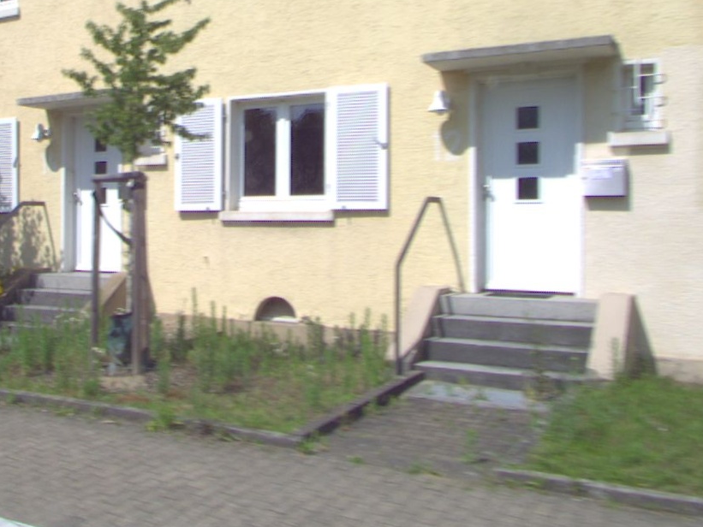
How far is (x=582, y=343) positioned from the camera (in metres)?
8.06

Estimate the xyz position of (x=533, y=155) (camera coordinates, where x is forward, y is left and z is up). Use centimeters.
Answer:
(904, -179, 107)

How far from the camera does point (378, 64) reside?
9.39 m

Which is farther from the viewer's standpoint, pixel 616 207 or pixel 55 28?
pixel 55 28

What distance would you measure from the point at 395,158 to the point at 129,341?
3.64 m

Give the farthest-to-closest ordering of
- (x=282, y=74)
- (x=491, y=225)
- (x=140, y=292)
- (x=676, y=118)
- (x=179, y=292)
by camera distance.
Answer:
1. (x=179, y=292)
2. (x=282, y=74)
3. (x=491, y=225)
4. (x=676, y=118)
5. (x=140, y=292)

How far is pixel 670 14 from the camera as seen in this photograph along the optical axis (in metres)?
8.36

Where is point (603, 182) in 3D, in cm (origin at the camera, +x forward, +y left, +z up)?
(851, -229, 75)

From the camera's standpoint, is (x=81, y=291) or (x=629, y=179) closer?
(x=629, y=179)

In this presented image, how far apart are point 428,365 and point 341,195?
2344 millimetres

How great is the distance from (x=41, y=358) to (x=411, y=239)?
12.1 feet

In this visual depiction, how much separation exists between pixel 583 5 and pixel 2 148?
7863 mm

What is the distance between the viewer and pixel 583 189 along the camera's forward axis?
28.6ft

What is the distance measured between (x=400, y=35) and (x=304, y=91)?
1.24 metres

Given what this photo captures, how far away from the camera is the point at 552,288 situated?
9036mm

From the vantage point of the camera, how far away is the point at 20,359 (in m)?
7.63

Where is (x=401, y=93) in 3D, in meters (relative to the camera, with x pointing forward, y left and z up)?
(9.35, -0.51, 1.78)

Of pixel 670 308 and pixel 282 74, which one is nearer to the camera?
pixel 670 308

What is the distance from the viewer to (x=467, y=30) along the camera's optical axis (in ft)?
29.6

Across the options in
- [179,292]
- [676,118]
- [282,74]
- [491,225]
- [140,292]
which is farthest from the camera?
[179,292]

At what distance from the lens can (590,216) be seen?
28.5ft

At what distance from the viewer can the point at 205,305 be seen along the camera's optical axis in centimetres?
1033

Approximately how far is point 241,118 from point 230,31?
103cm
